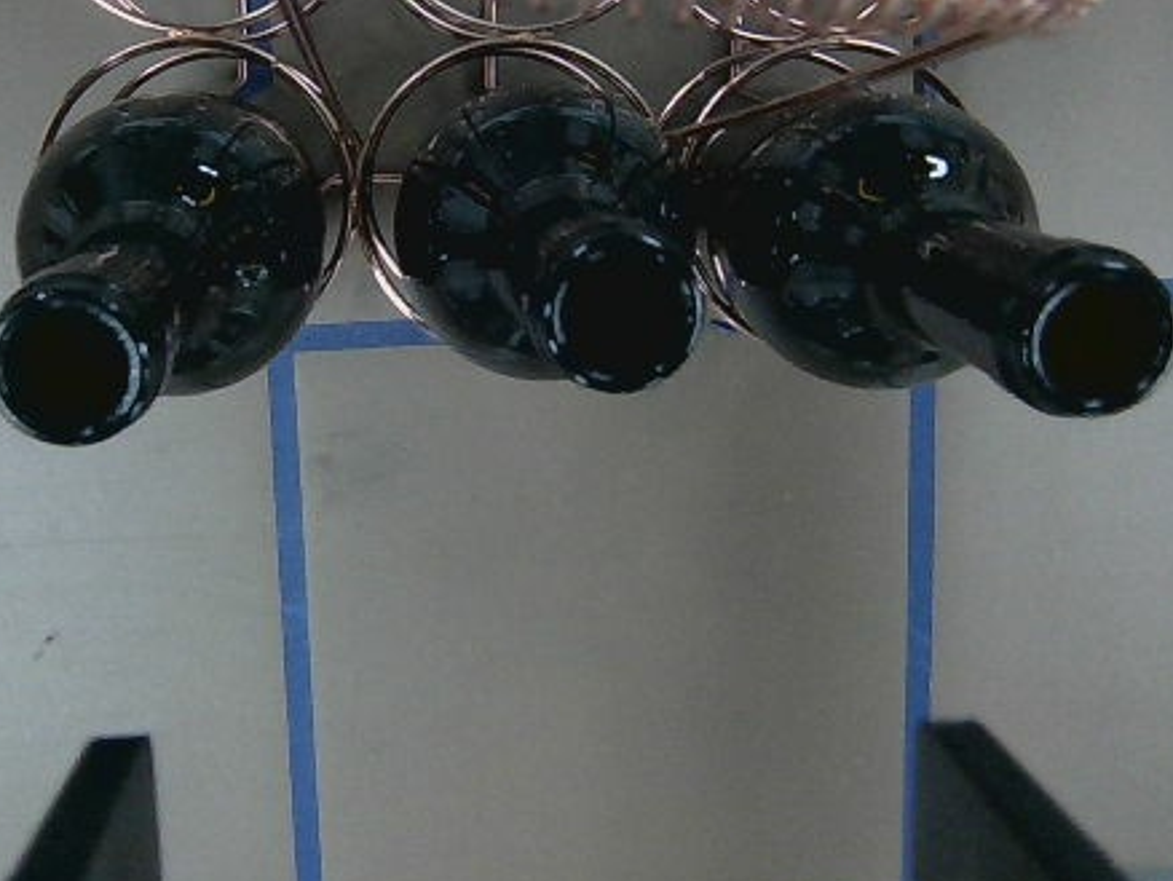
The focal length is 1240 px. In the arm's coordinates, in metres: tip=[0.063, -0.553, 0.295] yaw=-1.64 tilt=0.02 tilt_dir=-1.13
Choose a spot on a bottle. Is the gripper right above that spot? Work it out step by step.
Bottle: pixel (170, 218)
Where the gripper would land: (454, 389)
Error right in the picture ≈ -0.063 m
Error up in the picture ≈ 0.068 m
Picture right, in the arm's axes = (cos(yaw), sin(yaw)) = (cos(-1.64), sin(-1.64)) = (-0.069, -0.998)
Picture up, in the arm's axes = (-sin(yaw), cos(yaw)) = (0.998, -0.069)
Move = error right × picture right + error up × picture up = -0.063 × (-0.069, -0.998) + 0.068 × (0.998, -0.069) = (0.072, 0.058) m
Target = tip + move = (0.063, -0.553) + (0.072, 0.058) = (0.135, -0.495) m
Length of the move = √(0.072² + 0.058²) = 0.092 m
Lined up (within 0.02 m)? 0.092 ≥ 0.02, so no
